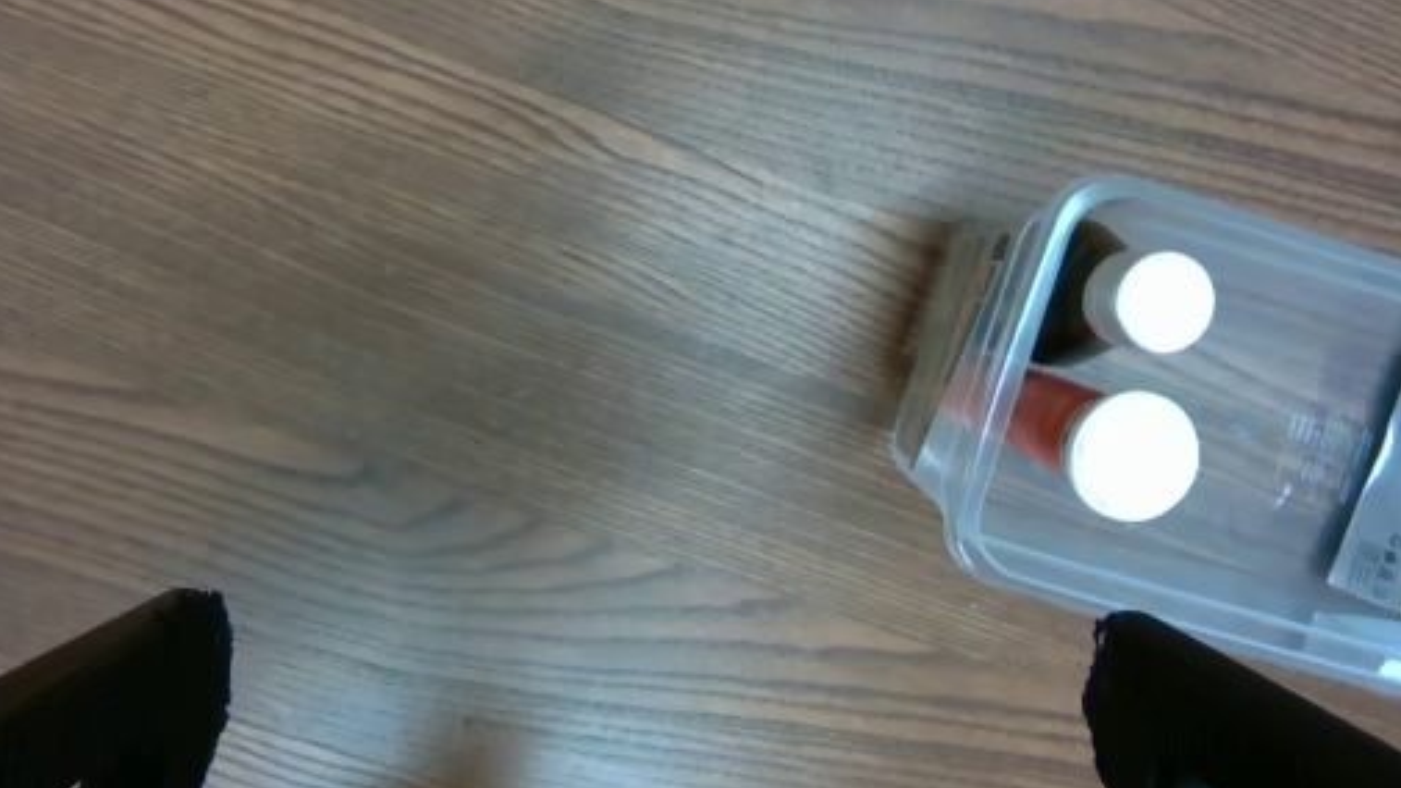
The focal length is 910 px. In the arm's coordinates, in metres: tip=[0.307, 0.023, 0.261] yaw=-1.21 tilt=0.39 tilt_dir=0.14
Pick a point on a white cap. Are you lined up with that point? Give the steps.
White cap: pixel (1136, 442)
Going straight down, the gripper lands at: (595, 356)
Gap right in the picture: about 0.136 m
Gap up in the picture: about -0.006 m
Picture right, in the arm's axes = (cos(yaw), sin(yaw)) = (cos(-1.21), sin(-1.21)) = (0.353, -0.936)
Picture up, in the arm's axes = (-sin(yaw), cos(yaw)) = (0.936, 0.353)
Move = gap right * picture right + gap up * picture up = 0.136 * (0.353, -0.936) + (-0.006) * (0.936, 0.353) = (0.042, -0.129) m
New position = tip + move = (0.307, 0.023) + (0.042, -0.129) = (0.349, -0.106) m
Length of the move = sqrt(0.042^2 + (-0.129)^2) = 0.136 m
Lined up (within 0.02 m)? 0.136 >= 0.02, so no
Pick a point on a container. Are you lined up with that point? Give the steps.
Container: pixel (1283, 381)
Going straight down, the gripper lands at: (595, 356)
Gap right in the picture: about 0.296 m
Gap up in the picture: about -0.011 m
Picture right, in the arm's axes = (cos(yaw), sin(yaw)) = (cos(-1.21), sin(-1.21)) = (0.353, -0.936)
Picture up, in the arm's axes = (-sin(yaw), cos(yaw)) = (0.936, 0.353)
Move = gap right * picture right + gap up * picture up = 0.296 * (0.353, -0.936) + (-0.011) * (0.936, 0.353) = (0.094, -0.281) m
New position = tip + move = (0.307, 0.023) + (0.094, -0.281) = (0.401, -0.258) m
Length of the move = sqrt(0.094^2 + (-0.281)^2) = 0.296 m
Lined up (within 0.02 m)? 0.296 >= 0.02, so no
